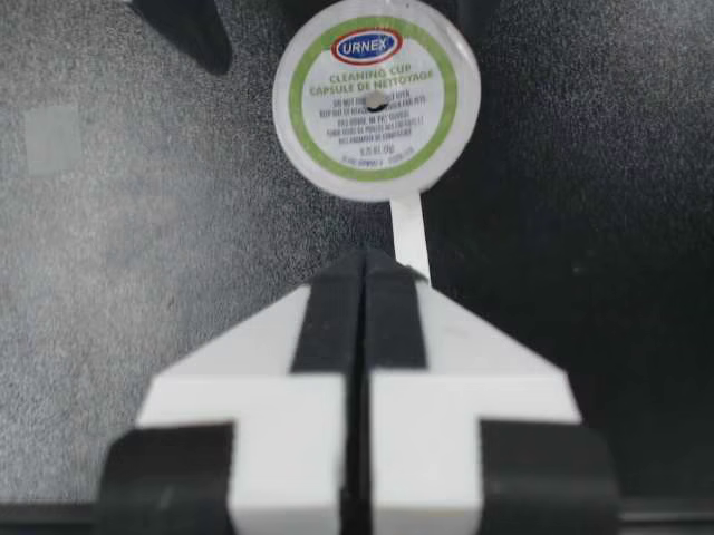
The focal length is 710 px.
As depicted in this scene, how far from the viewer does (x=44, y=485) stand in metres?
0.217

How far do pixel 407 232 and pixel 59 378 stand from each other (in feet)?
0.378

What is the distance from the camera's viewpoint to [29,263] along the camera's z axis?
221 millimetres

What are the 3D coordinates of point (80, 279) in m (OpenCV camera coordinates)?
(-0.084, 0.001, 0.219)

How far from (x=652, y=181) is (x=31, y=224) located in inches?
7.35

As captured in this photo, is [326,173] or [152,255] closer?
[326,173]

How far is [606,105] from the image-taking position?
0.204m

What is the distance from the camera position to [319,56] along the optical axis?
6.83 inches

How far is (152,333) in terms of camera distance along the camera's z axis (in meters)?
0.215

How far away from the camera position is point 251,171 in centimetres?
21.5

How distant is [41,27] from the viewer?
0.740 feet

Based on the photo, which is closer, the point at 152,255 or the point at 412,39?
the point at 412,39

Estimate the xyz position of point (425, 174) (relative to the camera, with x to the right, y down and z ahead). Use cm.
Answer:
(1.7, -2.4, 16.9)

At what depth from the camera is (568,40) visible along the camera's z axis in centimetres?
20.6

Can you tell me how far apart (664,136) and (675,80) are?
1.6cm

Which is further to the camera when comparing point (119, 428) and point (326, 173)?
point (119, 428)

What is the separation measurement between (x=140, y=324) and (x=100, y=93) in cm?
7.4

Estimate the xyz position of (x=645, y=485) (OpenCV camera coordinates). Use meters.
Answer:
(0.081, 0.058, 0.197)

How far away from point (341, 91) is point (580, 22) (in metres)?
0.082

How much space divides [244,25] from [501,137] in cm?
8.5

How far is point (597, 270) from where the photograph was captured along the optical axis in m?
0.201
